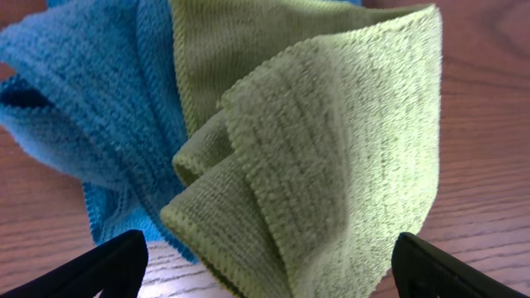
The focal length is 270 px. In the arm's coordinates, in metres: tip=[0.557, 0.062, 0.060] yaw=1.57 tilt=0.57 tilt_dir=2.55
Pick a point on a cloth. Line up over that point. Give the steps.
Cloth: at (91, 110)
Where the gripper would land: (264, 244)
Gap right in the picture ≈ -0.059 m
Gap up in the picture ≈ 0.047 m
Picture right, in the arm's axes = (cos(yaw), sin(yaw)) = (cos(1.57), sin(1.57)) = (0.001, 1.000)
Picture up, in the arm's axes = (-sin(yaw), cos(yaw)) = (-1.000, 0.001)
Move = gap right × picture right + gap up × picture up = -0.059 × (0.001, 1.000) + 0.047 × (-1.000, 0.001) = (-0.047, -0.059) m
Target = tip + move = (0.557, 0.062) + (-0.047, -0.059) = (0.510, 0.003) m
Length of the move = √((-0.047)² + (-0.059)²) = 0.075 m
Lined up already (within 0.02 m)? 0.075 ≥ 0.02, so no
